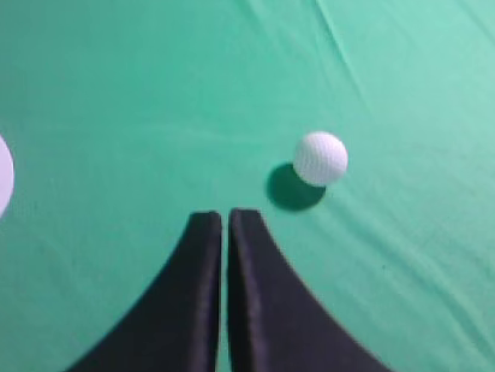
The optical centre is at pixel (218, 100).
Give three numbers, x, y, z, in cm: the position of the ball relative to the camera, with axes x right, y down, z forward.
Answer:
(7.3, 4.1, 42.2)
